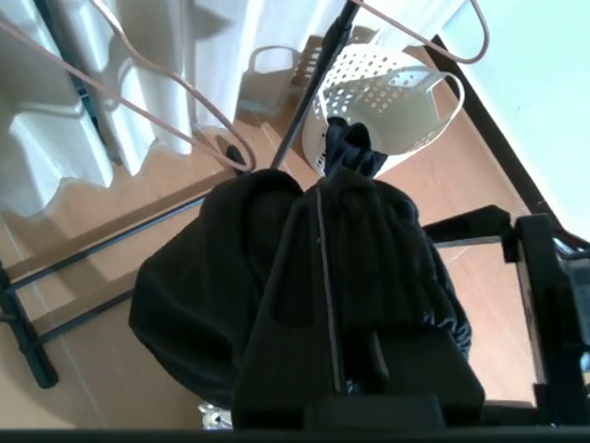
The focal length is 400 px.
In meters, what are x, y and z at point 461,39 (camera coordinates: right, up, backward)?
(0.639, 0.696, -1.521)

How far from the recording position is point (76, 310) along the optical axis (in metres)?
1.135

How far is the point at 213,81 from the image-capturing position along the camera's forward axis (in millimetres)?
1082

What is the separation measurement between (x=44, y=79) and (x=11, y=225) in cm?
61.6

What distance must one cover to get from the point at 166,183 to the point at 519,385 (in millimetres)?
1382

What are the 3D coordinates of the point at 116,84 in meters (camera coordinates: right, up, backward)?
(-0.371, 0.285, -0.837)

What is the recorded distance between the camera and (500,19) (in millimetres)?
1353

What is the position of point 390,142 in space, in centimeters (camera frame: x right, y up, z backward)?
(34.5, 28.8, -145.1)

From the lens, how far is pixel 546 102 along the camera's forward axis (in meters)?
1.354

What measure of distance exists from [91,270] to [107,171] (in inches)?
11.36

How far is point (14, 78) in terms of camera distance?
0.716m

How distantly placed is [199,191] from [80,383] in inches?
25.13

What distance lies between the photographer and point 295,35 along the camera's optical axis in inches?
41.70

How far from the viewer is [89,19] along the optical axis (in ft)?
2.092

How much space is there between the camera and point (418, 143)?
1262 mm

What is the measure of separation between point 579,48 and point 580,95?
0.470 feet

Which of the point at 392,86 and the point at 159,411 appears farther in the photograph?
the point at 392,86

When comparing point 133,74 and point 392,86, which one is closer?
point 133,74

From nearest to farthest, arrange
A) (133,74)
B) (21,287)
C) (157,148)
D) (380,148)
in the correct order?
(133,74)
(21,287)
(157,148)
(380,148)

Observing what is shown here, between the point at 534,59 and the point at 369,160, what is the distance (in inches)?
29.00

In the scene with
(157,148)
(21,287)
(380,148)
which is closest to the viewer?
(21,287)

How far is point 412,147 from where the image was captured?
1.269 meters
